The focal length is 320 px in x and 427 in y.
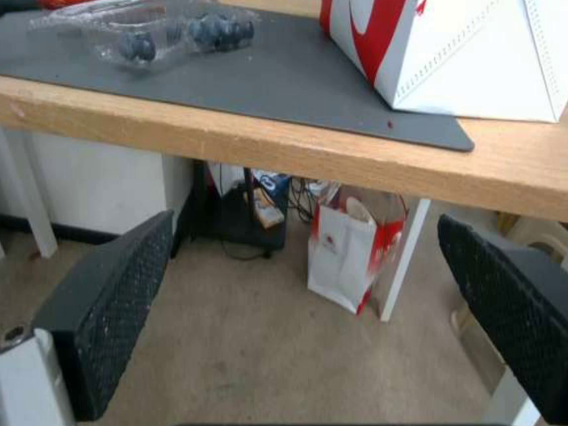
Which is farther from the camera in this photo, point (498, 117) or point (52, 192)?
point (52, 192)

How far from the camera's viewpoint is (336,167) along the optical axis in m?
0.259

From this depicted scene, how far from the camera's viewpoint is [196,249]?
127.9cm

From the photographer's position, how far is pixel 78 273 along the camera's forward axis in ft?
0.246

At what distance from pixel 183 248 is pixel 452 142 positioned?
45.07 inches

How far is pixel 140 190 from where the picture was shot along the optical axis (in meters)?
1.113

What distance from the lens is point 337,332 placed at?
3.684 feet

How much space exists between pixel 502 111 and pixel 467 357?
100.7 cm

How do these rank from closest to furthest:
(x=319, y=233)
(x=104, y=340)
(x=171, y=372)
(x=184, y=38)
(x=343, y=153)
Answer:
(x=104, y=340), (x=343, y=153), (x=184, y=38), (x=171, y=372), (x=319, y=233)

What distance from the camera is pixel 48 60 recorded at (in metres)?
0.308

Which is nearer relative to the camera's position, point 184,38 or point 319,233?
point 184,38

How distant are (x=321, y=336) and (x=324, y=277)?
156mm

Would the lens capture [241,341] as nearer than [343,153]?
No

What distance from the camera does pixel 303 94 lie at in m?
0.322

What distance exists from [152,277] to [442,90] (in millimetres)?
312

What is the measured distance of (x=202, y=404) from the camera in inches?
36.39

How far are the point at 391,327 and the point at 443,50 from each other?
993mm

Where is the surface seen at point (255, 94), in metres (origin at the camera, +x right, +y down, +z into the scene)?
(-0.028, -0.086, 0.308)

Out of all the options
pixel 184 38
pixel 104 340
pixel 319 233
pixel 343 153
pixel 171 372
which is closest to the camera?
pixel 104 340

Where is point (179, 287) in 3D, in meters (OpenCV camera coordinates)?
(-0.386, 0.207, 1.162)

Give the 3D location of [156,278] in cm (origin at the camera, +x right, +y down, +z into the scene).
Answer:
(-4.0, 1.5, 9.8)

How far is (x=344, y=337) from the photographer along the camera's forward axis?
111.5 centimetres

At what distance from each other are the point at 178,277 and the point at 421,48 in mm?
1077
